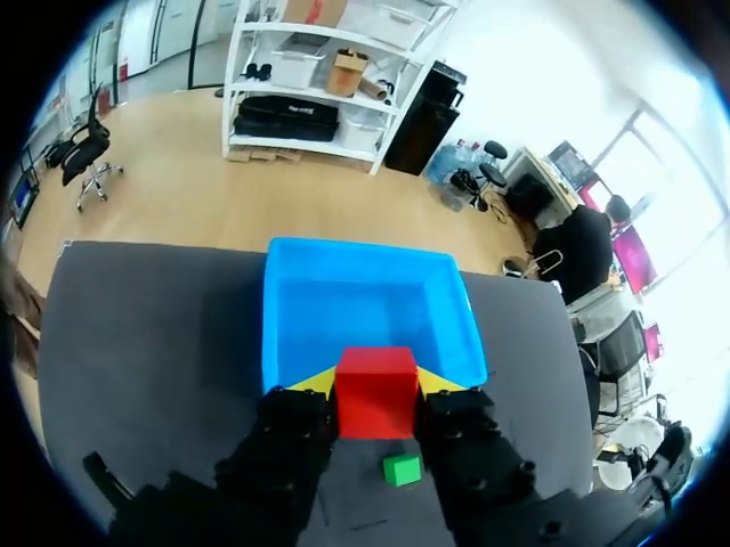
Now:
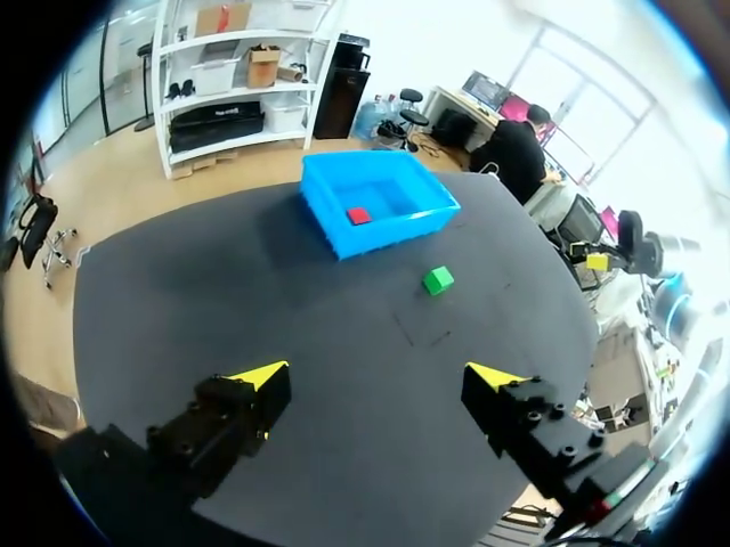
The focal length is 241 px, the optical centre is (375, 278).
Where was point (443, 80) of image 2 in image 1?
[531, 142]
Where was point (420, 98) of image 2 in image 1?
[504, 155]
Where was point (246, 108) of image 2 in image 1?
[321, 112]
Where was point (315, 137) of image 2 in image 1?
[385, 164]
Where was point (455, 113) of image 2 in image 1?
[535, 181]
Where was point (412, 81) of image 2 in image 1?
[500, 134]
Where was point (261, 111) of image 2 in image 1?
[337, 119]
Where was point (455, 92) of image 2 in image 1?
[540, 159]
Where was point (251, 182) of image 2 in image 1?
[301, 193]
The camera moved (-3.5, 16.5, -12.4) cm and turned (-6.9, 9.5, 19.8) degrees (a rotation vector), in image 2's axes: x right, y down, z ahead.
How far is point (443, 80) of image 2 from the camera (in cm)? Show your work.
In image 1: (531, 142)
Lens distortion: too large to triangulate
Depth ≈ 186.7 cm
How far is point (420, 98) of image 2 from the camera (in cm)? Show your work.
In image 1: (504, 155)
Lens distortion: too large to triangulate
Depth ≈ 184.1 cm
